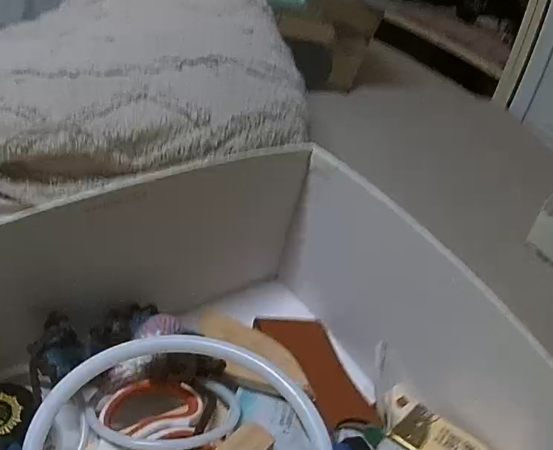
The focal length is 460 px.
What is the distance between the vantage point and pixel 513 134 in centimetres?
87.9

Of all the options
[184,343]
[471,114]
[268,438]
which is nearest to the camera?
[184,343]

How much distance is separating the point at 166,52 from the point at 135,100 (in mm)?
69

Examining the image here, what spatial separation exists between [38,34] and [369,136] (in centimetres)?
46.1

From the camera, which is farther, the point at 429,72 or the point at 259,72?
the point at 429,72

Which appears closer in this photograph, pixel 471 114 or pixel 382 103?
pixel 382 103

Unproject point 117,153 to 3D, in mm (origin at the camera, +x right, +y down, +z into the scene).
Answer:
(-124, -61, 346)

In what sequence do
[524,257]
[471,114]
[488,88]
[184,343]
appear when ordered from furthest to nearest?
[488,88], [471,114], [524,257], [184,343]

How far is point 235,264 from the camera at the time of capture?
0.990ft

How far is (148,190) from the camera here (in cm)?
22.1

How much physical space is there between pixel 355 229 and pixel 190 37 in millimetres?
257

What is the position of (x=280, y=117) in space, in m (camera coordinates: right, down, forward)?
(0.006, -0.095, 0.392)

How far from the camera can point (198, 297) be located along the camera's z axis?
297 millimetres

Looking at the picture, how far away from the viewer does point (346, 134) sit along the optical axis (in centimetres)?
64.2

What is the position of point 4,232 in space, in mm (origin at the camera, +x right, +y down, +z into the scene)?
(-119, -1, 176)

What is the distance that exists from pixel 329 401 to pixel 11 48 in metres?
0.459

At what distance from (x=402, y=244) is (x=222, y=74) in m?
0.230

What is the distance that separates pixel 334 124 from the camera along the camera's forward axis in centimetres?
66.1

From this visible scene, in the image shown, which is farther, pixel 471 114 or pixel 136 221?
pixel 471 114

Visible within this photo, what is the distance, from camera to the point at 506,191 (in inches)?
25.93

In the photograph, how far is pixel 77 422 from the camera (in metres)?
0.202

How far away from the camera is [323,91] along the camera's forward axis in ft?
2.493

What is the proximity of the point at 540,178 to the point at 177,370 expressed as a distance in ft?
2.599
